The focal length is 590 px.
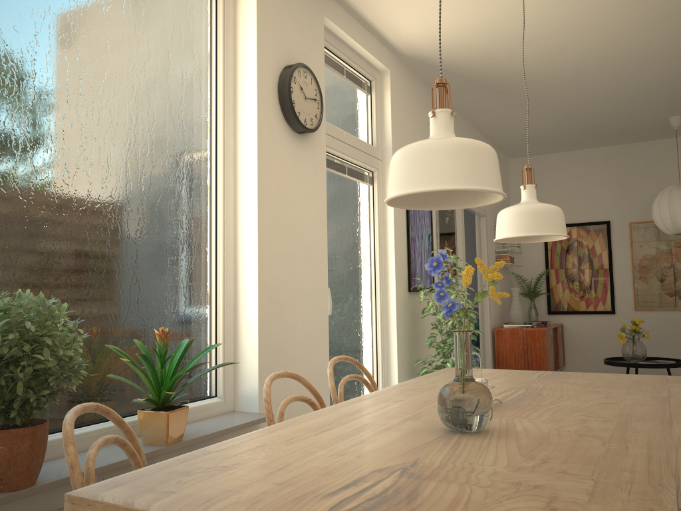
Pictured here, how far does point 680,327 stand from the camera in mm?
6779

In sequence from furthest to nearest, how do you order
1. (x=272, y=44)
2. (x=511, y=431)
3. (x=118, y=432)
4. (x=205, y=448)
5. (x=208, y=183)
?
(x=272, y=44) > (x=208, y=183) > (x=118, y=432) > (x=511, y=431) > (x=205, y=448)

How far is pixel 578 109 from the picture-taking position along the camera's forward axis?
19.2 ft

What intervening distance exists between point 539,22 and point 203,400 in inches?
128

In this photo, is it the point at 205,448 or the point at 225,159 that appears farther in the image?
the point at 225,159

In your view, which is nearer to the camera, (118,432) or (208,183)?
(118,432)

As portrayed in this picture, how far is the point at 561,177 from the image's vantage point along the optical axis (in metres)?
7.51

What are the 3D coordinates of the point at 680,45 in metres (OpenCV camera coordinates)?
(2.54, -1.53, 4.40)

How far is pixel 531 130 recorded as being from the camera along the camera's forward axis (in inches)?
257

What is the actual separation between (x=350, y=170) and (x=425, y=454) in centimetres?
306

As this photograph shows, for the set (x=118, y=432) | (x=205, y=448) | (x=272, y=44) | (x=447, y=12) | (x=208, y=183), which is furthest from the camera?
(x=447, y=12)

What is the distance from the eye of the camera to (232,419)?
8.51 ft

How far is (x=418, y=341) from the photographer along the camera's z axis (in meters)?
4.59

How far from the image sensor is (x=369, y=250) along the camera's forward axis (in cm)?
417

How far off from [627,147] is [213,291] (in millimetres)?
6180

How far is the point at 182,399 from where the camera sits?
2.56m

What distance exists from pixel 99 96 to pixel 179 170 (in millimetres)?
476

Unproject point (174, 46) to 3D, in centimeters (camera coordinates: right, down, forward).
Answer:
(-74, -92, 264)

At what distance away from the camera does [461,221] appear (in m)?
5.77

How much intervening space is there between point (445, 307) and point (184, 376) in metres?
1.23

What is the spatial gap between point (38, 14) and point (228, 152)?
1026mm

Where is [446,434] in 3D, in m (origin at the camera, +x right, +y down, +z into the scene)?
(0.22, 0.38, 1.21)

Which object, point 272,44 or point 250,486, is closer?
point 250,486
